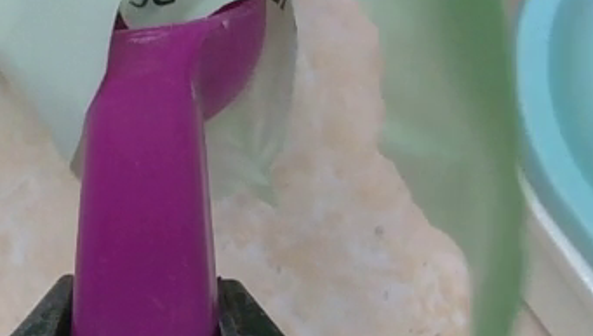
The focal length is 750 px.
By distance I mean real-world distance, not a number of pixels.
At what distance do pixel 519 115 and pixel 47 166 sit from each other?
0.20 meters

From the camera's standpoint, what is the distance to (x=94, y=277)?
112mm

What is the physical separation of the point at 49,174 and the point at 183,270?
24.5 centimetres

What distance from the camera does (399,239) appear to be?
0.39 meters

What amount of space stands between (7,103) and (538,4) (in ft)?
0.76

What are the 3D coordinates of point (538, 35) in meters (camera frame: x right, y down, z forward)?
(0.092, -0.051, 0.309)

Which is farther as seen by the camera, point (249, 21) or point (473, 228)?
point (473, 228)

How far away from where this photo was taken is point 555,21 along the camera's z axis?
1.019 feet

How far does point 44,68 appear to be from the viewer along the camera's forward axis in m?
0.15

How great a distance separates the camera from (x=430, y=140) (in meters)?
0.41

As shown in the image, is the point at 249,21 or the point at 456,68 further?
the point at 456,68

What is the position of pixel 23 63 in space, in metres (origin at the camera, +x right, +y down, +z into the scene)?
(-0.056, -0.021, 0.147)

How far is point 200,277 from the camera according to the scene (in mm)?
114

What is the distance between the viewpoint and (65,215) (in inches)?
13.27

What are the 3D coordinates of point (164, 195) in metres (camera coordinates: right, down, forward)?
(-0.022, 0.005, 0.122)

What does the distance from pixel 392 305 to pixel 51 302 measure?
27.5 centimetres

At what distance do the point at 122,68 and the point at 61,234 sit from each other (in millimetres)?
213

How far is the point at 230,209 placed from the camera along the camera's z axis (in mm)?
363

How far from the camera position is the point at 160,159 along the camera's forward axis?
0.13 metres

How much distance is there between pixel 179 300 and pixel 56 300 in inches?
0.98
